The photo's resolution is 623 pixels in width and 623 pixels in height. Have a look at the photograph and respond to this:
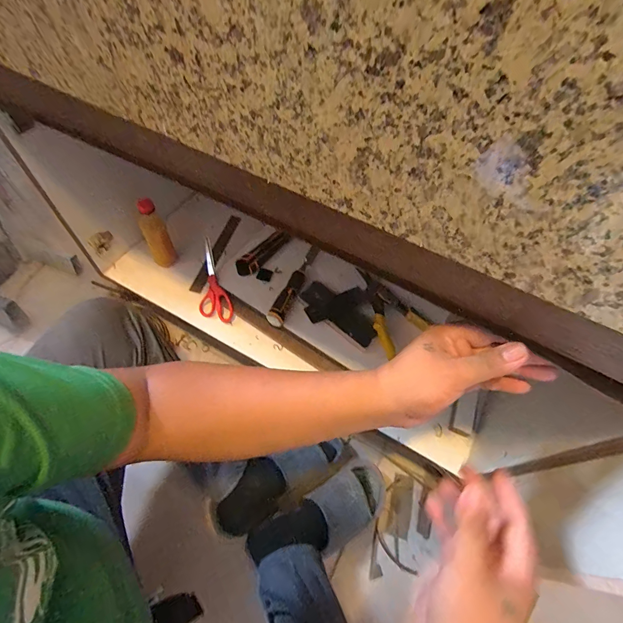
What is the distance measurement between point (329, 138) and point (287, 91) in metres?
0.036

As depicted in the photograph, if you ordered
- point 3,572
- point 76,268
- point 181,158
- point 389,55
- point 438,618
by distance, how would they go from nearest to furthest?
1. point 389,55
2. point 3,572
3. point 438,618
4. point 181,158
5. point 76,268

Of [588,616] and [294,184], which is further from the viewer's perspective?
[588,616]

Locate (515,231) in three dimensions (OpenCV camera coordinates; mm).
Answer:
(115, -45, 203)

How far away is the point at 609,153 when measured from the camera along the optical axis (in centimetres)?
15.5

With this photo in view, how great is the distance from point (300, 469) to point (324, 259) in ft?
1.466

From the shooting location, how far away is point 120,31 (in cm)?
23.6

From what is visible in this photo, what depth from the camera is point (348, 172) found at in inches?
9.02

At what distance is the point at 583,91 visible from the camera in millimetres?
143

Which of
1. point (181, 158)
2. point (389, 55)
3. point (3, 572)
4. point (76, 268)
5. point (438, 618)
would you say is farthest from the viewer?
point (76, 268)

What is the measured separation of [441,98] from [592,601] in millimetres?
818

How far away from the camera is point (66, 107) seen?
0.394 m

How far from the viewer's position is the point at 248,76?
213 millimetres

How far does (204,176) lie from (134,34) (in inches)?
14.29

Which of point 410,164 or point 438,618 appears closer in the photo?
point 410,164

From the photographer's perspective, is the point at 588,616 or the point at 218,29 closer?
the point at 218,29

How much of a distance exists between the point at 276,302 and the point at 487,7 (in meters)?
0.608

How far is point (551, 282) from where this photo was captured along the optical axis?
216 mm

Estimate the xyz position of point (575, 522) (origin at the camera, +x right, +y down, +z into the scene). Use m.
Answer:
(0.264, 0.211, 0.366)

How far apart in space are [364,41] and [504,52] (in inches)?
2.48

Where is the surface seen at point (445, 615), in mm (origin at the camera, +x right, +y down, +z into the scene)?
(99, 227, 272)

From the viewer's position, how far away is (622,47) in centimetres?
12.9

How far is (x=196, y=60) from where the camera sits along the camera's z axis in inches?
8.76
